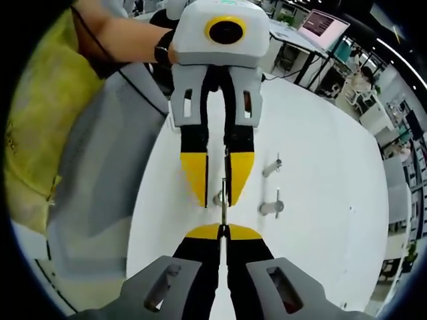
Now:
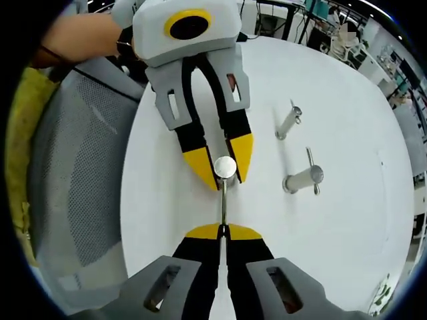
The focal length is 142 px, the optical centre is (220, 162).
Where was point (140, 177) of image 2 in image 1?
[158, 179]
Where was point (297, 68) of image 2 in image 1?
[298, 117]
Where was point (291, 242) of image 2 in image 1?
hidden
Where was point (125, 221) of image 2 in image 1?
[137, 209]
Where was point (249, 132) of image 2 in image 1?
moved
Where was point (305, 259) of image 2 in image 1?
hidden
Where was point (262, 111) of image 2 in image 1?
[257, 152]
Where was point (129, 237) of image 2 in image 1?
[138, 221]
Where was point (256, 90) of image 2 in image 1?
[257, 133]
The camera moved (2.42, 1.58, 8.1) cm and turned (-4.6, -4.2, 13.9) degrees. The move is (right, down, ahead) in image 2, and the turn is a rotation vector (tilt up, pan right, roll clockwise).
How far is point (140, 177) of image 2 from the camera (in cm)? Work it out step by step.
In image 1: (158, 179)
Lens distortion: too large to triangulate
Estimated depth ≈ 17.9 cm
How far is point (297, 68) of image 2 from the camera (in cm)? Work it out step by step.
In image 1: (298, 117)
Lens distortion: too large to triangulate
Estimated depth ≈ 26.3 cm
